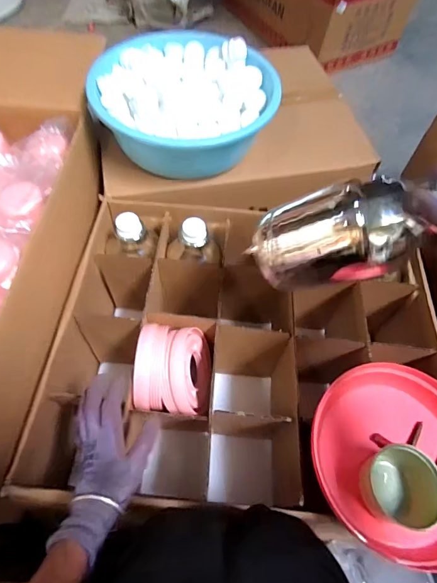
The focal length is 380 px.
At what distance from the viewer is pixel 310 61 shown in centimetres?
97.7

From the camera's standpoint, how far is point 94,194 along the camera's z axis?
73.3cm

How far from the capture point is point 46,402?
1.871ft

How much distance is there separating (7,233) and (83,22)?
4.762 ft

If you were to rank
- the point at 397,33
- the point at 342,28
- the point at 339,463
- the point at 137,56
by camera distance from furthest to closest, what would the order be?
the point at 397,33 → the point at 342,28 → the point at 137,56 → the point at 339,463

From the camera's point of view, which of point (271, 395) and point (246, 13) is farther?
point (246, 13)

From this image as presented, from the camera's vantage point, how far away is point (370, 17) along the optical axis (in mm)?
1277

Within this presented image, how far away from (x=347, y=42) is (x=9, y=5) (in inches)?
57.04

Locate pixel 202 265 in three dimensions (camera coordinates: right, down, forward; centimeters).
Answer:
(-2.9, -5.0, 69.2)

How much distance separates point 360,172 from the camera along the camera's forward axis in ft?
2.72

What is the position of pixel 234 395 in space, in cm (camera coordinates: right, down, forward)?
(3.3, 20.9, 78.7)

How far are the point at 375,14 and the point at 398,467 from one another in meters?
1.48

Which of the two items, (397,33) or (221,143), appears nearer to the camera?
(221,143)

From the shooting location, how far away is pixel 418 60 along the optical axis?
1.70m

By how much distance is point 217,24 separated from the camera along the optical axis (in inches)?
62.04

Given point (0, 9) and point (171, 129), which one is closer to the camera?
point (171, 129)

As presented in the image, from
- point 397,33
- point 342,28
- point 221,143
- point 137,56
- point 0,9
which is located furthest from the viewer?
point 0,9

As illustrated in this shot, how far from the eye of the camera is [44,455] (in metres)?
0.58

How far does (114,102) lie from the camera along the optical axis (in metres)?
0.70

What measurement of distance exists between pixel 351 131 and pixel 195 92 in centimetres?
37.4

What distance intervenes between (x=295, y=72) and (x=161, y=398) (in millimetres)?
889

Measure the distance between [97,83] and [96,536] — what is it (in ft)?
2.31

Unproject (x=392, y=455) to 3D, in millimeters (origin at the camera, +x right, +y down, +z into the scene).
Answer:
(232, 218, 525)
